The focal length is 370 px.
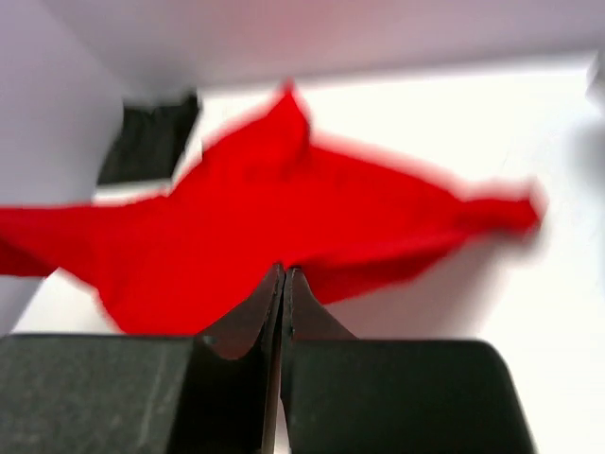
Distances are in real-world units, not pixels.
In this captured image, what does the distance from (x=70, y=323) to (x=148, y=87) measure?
21.25 inches

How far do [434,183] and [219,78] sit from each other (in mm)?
503

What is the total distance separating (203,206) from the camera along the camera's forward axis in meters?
0.60

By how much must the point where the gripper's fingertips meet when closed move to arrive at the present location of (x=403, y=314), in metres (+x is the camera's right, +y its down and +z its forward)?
(0.119, 0.075, 0.266)

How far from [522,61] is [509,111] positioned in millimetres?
88

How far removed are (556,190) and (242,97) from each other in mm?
582

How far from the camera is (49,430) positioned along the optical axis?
0.03 meters

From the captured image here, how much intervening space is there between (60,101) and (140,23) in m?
0.25

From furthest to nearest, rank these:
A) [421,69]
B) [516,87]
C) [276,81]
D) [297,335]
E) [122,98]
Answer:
[122,98], [276,81], [421,69], [516,87], [297,335]

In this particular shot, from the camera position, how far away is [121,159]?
0.79 meters

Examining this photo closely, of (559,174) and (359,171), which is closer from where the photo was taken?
(559,174)

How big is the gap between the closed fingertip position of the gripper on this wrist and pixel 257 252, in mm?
370

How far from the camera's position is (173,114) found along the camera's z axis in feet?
2.54

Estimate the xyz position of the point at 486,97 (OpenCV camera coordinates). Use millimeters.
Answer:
(255, -187, 509)

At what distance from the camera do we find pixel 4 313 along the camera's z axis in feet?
2.33

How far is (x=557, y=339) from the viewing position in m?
0.34

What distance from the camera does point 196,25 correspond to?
64.3cm

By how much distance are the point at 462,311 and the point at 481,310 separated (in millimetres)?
18

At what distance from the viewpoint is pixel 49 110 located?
74.9 cm

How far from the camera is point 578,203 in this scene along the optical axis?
39.4 cm

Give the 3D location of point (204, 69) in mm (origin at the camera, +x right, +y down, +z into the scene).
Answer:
(-197, -327, 737)

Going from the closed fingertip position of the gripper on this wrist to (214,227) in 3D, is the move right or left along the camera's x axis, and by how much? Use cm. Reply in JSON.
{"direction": "left", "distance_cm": 12.9}

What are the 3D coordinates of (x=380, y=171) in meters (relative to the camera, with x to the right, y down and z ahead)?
(0.105, -0.082, 0.499)

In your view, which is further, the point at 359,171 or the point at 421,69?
the point at 421,69

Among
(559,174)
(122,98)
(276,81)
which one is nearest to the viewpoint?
(559,174)

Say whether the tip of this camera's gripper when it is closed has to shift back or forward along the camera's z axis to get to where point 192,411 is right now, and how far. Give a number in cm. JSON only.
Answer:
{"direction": "back", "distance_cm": 11.5}

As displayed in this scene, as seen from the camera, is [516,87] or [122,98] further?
[122,98]
